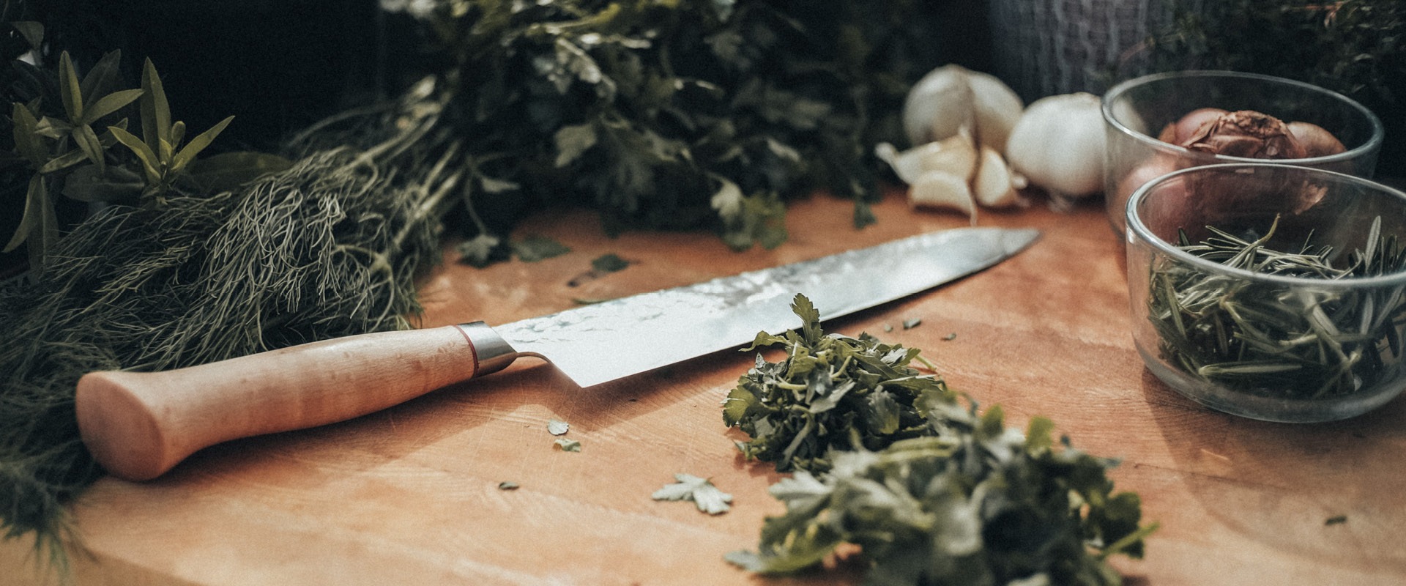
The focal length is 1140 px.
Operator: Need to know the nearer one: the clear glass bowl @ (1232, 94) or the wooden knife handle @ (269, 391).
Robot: The wooden knife handle.
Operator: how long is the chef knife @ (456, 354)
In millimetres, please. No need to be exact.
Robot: 308mm.
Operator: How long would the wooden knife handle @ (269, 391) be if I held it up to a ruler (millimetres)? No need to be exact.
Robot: 125mm.
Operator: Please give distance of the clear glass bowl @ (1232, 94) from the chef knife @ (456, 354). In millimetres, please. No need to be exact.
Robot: 324mm.
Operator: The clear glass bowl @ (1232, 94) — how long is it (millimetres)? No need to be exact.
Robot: 106mm.
